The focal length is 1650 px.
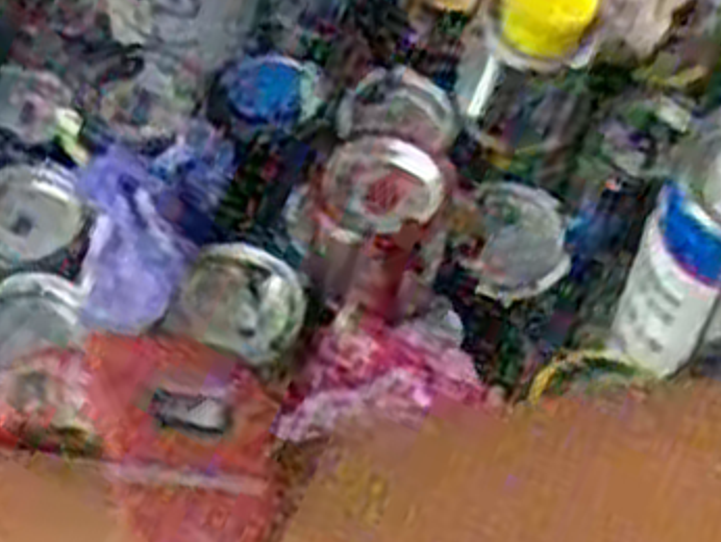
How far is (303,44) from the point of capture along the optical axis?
955mm

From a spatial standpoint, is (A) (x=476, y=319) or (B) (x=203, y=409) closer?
(B) (x=203, y=409)

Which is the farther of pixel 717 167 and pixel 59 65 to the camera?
pixel 59 65

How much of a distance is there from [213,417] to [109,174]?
2.051 feet

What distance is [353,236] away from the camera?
84.9 centimetres

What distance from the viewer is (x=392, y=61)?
0.949m

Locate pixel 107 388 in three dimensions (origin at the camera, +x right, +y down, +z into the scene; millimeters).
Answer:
(-41, 19, 268)

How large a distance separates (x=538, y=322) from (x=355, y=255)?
10.8 centimetres

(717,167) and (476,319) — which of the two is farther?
(476,319)

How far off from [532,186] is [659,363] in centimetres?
12.3

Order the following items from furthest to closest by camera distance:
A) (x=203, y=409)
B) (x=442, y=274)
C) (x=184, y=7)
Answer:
(x=184, y=7) > (x=442, y=274) > (x=203, y=409)

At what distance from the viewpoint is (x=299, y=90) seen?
0.965 metres

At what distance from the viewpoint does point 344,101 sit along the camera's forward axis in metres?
0.909

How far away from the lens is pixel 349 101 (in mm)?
910

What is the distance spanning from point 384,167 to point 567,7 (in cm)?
12.7

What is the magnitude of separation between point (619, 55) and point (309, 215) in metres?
0.205

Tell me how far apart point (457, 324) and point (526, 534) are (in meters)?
0.543

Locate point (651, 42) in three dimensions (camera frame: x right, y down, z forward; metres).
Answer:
(0.165, -0.130, 0.966)

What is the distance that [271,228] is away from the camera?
88.6 centimetres

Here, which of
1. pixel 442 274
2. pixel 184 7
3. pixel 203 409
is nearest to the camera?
pixel 203 409

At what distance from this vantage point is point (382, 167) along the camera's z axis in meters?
0.846

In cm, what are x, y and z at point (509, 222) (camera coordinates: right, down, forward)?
(8.0, -2.6, 90.6)

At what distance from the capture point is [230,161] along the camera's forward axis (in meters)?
0.881
